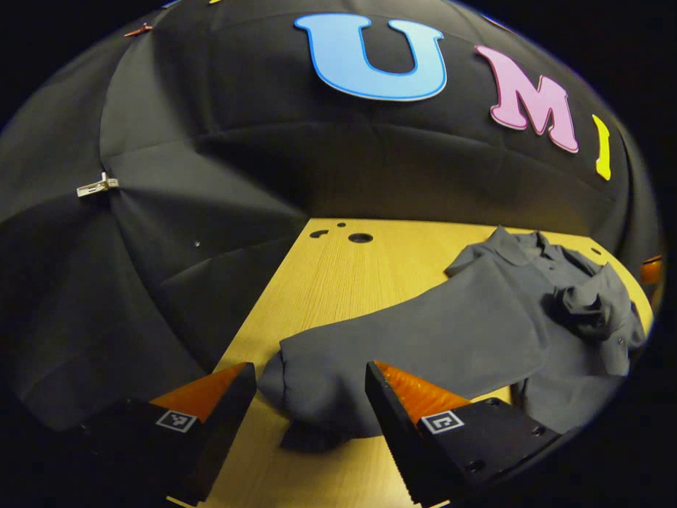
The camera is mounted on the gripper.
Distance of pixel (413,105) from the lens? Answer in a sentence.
The estimated depth of pixel (413,105) from the camera is 38.0 cm.
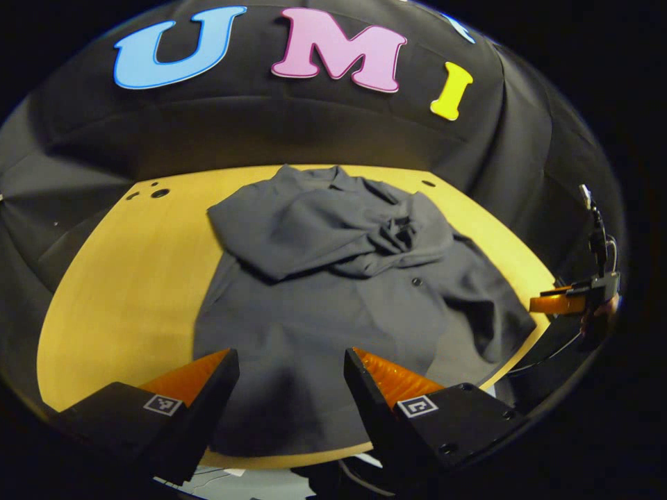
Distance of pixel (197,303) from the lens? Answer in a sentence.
The estimated depth of pixel (197,303) from the camera is 22.2 cm.
